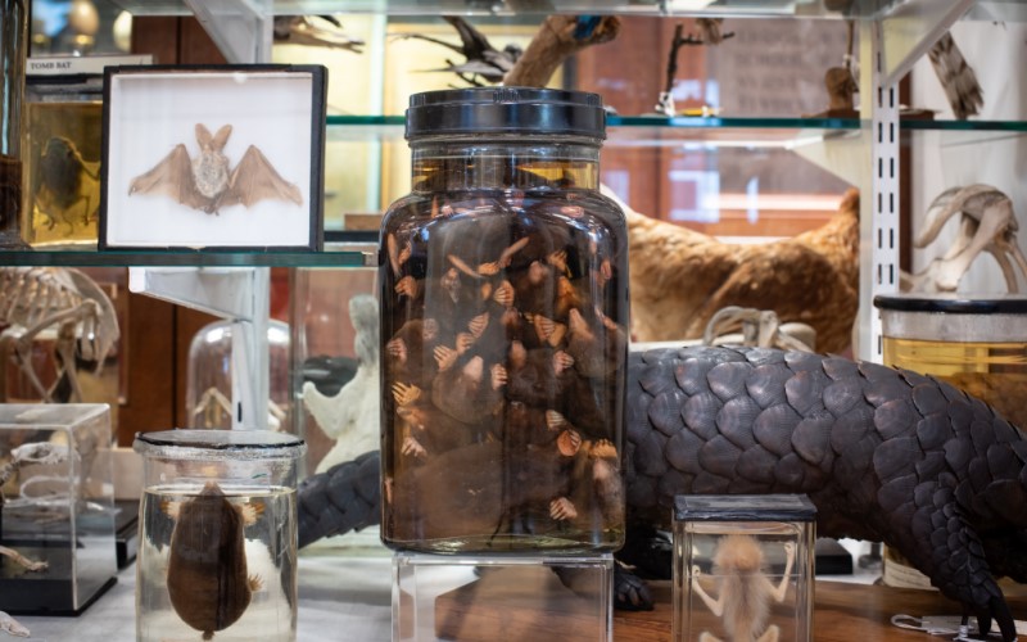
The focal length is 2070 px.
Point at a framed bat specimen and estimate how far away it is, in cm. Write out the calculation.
Position in the image: (212, 158)
Edges: (102, 166), (322, 150)
Size in pixels = sqrt((322 - 102)**2 + (166 - 150)**2) = 221 px
Physical size ~ 17.8 cm
Distance from the camera = focal length * physical size / size in pixels = 2070 * 17.8 / 221 = 166.7 cm
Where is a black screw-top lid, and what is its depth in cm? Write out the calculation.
Position in the image: (505, 113)
Edges: (407, 111), (605, 113)
Size in pixels = sqrt((605 - 407)**2 + (113 - 111)**2) = 198 px
Physical size ~ 14.4 cm
Distance from the camera = focal length * physical size / size in pixels = 2070 * 14.4 / 198 = 150.5 cm
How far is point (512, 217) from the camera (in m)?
1.472
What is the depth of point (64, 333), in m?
2.225
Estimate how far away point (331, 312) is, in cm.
204.0
